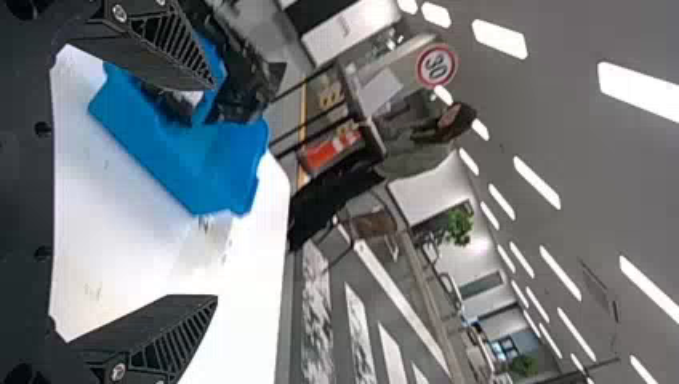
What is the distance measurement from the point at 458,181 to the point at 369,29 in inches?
140.79

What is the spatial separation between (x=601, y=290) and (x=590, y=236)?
88.9 centimetres

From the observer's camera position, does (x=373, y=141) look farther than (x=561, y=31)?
No

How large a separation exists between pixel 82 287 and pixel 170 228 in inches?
5.51

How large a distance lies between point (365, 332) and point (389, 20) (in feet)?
19.038

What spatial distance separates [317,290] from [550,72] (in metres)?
3.108

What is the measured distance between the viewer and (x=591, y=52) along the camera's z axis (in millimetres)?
2796

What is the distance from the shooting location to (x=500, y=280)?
763.0cm

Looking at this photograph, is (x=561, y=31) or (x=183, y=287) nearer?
(x=183, y=287)

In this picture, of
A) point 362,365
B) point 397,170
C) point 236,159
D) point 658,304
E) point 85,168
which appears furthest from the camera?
point 658,304

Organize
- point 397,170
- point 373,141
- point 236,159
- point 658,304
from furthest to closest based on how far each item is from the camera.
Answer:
point 658,304 > point 397,170 > point 373,141 > point 236,159

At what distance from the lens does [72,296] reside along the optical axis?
0.938ft

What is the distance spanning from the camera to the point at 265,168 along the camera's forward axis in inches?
32.04

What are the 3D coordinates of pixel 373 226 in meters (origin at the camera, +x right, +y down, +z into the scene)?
(0.234, 0.284, 2.759)

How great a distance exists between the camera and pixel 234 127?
2.329 ft

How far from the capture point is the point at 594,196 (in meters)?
3.774

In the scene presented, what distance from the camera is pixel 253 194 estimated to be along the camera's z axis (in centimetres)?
50.8

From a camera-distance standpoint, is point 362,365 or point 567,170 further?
point 567,170

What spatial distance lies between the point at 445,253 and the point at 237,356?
7.639 metres

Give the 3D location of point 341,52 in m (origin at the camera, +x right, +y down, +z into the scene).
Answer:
(-0.048, -2.711, 6.771)

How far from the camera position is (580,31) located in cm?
280.3

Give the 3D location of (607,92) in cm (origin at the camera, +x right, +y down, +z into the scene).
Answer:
(207.0, -77.7, 270.6)

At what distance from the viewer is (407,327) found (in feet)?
15.660
